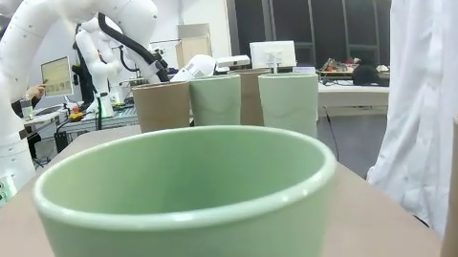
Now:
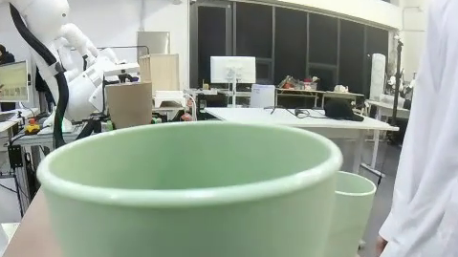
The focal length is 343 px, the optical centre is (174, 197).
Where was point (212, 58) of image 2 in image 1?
[252, 45]
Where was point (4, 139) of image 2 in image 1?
[50, 127]
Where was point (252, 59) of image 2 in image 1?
[291, 43]
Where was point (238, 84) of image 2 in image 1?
[279, 68]
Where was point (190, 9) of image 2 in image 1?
out of view
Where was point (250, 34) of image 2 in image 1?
[288, 20]
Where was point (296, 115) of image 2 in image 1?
[324, 83]
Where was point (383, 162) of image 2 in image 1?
hidden
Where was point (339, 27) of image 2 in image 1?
[375, 6]
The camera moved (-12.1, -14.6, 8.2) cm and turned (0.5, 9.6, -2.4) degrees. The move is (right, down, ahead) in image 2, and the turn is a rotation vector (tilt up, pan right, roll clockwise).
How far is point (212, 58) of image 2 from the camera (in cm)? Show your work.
In image 1: (252, 45)
Lens distortion: too large to triangulate
Estimated depth ~ 485.9 cm
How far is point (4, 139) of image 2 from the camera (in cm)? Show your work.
In image 1: (50, 127)
Lens distortion: too large to triangulate
Estimated depth ~ 224.3 cm
